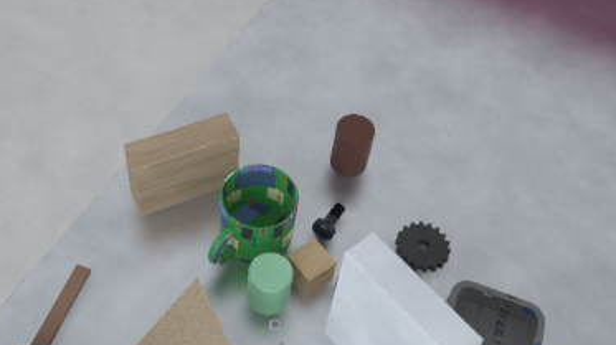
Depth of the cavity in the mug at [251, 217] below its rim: 6.0 centimeters
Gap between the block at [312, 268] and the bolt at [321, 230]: 2.0 centimeters
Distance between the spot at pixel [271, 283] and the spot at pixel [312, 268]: 4.7 centimeters
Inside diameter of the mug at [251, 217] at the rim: 6.8 centimeters
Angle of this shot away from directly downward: 37 degrees
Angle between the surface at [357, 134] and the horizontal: 1 degree
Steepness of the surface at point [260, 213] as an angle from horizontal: 1 degree
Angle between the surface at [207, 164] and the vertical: 0 degrees
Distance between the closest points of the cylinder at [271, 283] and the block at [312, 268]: 0.8 centimeters
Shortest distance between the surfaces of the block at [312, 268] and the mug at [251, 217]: 1.5 centimeters
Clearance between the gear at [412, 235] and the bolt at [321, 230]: 5.6 centimeters
